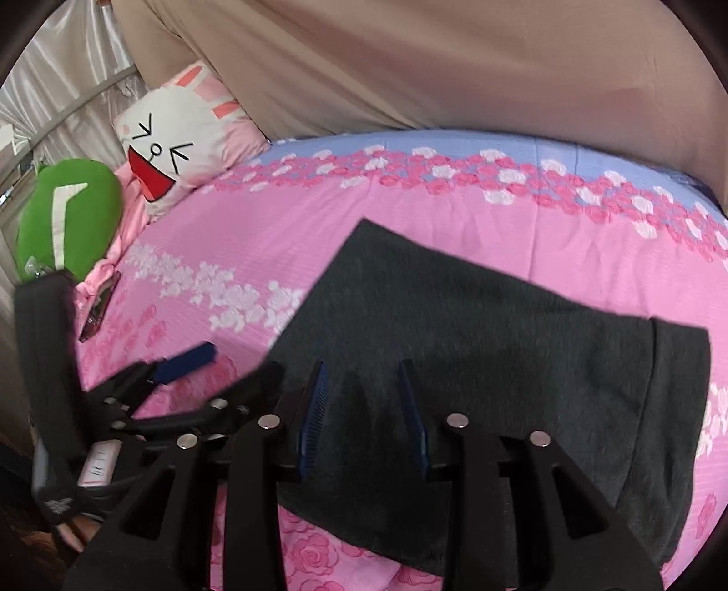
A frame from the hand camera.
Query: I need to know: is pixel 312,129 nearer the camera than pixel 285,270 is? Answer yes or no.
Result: No
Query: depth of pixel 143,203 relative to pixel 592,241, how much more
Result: 330 mm
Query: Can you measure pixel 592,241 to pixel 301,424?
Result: 274 mm
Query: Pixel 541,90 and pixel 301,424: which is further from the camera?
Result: Pixel 541,90
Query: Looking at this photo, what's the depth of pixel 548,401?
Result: 127 mm
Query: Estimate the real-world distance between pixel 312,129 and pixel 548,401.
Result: 625 mm
